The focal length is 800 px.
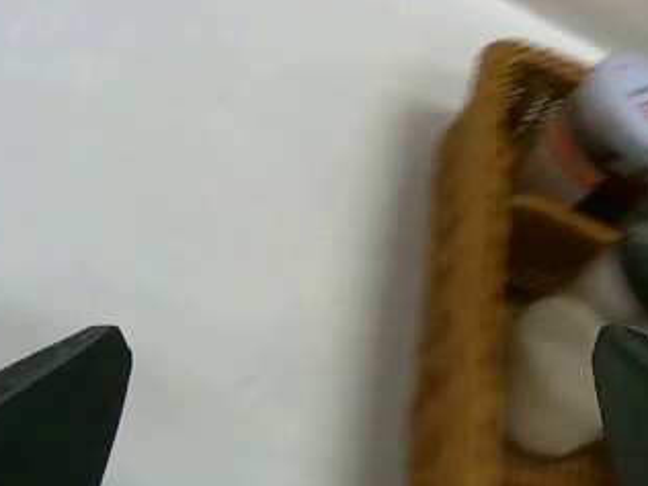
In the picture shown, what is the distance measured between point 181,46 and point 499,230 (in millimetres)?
193

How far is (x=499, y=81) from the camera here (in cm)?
39.2

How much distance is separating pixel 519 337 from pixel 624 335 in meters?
0.188

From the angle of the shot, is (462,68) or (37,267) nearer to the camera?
(37,267)

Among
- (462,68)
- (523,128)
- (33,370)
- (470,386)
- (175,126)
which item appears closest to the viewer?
(33,370)

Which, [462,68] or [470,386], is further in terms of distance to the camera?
[462,68]

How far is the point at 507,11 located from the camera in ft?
1.852

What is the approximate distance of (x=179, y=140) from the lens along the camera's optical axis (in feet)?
1.223

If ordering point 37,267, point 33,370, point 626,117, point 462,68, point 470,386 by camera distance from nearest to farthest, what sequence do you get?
point 33,370
point 470,386
point 37,267
point 626,117
point 462,68

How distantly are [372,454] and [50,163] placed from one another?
0.178 meters

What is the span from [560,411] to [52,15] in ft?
0.964

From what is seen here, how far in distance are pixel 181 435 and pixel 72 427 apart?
0.165 m

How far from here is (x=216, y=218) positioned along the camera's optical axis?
0.354 meters

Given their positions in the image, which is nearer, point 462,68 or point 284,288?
point 284,288

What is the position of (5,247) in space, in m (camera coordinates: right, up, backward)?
(-0.119, -0.002, -0.309)

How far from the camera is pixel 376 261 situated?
0.373 metres

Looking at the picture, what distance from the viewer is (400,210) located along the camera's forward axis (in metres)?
0.400

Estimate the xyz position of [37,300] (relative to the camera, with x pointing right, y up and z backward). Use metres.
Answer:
(-0.104, -0.021, -0.300)

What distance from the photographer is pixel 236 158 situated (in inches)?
14.91

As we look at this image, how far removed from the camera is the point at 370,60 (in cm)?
46.5

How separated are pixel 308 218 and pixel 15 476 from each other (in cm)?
27.0

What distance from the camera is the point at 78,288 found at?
310 millimetres

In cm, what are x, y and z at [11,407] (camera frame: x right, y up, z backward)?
(-4.1, -2.2, -10.9)
